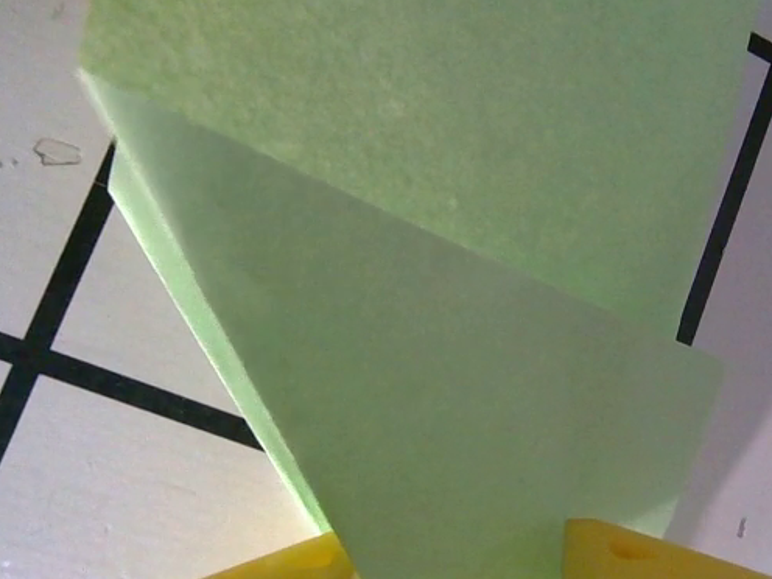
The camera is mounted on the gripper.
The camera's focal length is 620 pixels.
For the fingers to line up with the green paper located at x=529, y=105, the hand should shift 1.0 cm right.
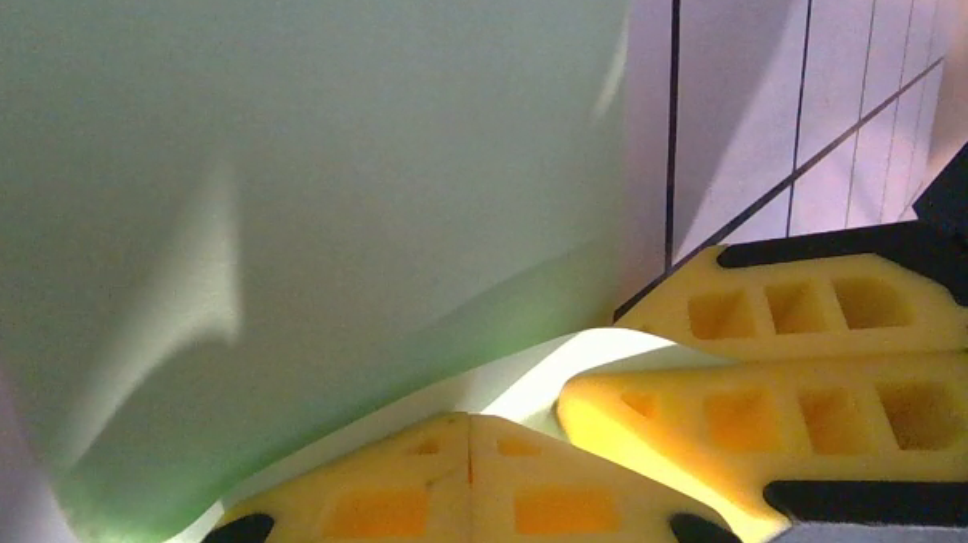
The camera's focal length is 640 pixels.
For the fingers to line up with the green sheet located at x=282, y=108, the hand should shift 1.9 cm left.
